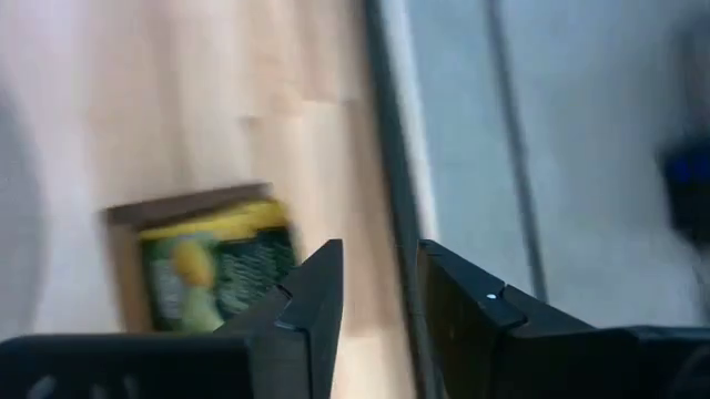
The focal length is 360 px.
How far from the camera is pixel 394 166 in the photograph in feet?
0.867

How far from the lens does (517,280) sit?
4.773 feet

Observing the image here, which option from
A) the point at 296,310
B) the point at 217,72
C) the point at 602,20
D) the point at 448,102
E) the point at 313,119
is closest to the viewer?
the point at 296,310

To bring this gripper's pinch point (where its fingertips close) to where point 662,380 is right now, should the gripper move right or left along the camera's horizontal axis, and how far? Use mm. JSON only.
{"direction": "right", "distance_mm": 20}

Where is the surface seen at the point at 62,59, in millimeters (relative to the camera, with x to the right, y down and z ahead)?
(-161, -77, 198)

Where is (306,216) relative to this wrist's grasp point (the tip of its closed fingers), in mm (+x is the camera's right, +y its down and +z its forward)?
(-43, -6, 140)

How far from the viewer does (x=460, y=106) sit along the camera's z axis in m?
1.385

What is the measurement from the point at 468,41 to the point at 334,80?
1366mm

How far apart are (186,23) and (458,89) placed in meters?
1.308

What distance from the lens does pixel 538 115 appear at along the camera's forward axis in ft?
5.148

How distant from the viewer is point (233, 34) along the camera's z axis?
0.237 meters

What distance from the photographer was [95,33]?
0.205 meters

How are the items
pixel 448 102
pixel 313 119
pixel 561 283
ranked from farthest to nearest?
1. pixel 561 283
2. pixel 448 102
3. pixel 313 119

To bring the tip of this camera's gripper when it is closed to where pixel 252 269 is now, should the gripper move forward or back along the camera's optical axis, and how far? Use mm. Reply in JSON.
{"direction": "forward", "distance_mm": 65}

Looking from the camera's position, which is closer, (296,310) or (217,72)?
(296,310)

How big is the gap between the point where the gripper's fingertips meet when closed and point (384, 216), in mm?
166

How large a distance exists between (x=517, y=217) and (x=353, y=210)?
54.73 inches

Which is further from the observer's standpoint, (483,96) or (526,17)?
(526,17)

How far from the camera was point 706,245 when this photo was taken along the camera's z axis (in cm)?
196.5

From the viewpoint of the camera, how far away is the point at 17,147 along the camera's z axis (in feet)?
0.615

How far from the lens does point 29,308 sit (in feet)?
0.609

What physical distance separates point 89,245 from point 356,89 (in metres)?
0.198

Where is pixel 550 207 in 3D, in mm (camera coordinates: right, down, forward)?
(860, 41, 1564)

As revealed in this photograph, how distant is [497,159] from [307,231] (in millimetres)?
1360

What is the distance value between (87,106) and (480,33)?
1.552 m

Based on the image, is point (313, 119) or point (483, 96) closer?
point (313, 119)

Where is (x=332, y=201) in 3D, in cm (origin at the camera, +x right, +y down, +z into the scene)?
(-1.5, 0.2, 25.8)
